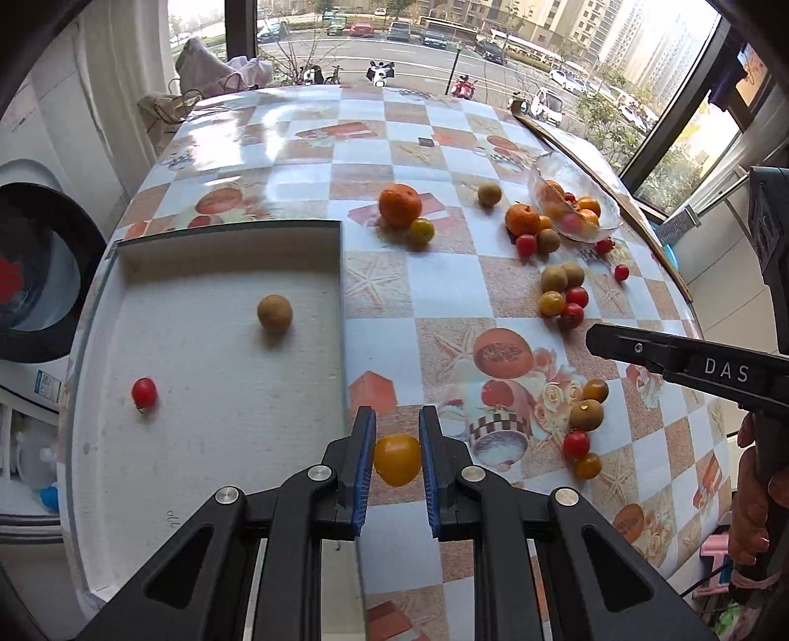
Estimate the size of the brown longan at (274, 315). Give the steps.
Physical span: about 2.6 cm
Edges: (274, 294), (274, 334)
Span in pixels = 334 - 294 = 40 px
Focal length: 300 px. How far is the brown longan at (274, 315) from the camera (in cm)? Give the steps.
Distance = focal length * physical span / span in pixels = 300 * 2.6 / 40 = 19.5 cm
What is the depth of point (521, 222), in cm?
26.0
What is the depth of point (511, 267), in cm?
26.2
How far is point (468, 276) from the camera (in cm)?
24.8
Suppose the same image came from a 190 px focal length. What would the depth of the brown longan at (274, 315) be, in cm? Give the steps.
Distance = focal length * physical span / span in pixels = 190 * 2.6 / 40 = 12.3 cm
